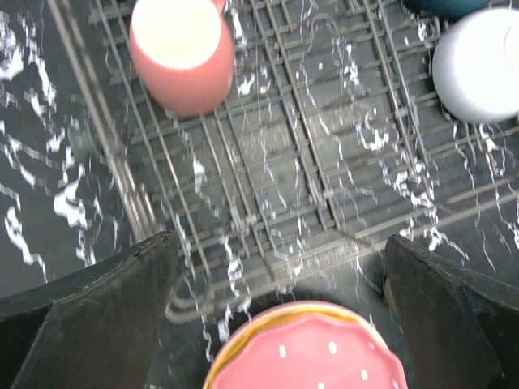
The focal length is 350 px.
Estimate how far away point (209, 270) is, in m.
0.355
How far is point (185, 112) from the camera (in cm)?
32.1
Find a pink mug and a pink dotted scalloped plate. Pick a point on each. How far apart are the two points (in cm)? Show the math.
Pink mug: pixel (181, 40), depth ≈ 23.4 cm
Pink dotted scalloped plate: pixel (319, 352), depth ≈ 32.9 cm
Gap in the image plane ≈ 27.2 cm
Depth gap = 32.9 - 23.4 = 9.5 cm
Total distance = √(gap in the image plane² + depth gap²) = √(27.2² + 9.5²) = 28.8 cm
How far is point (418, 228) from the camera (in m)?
0.390
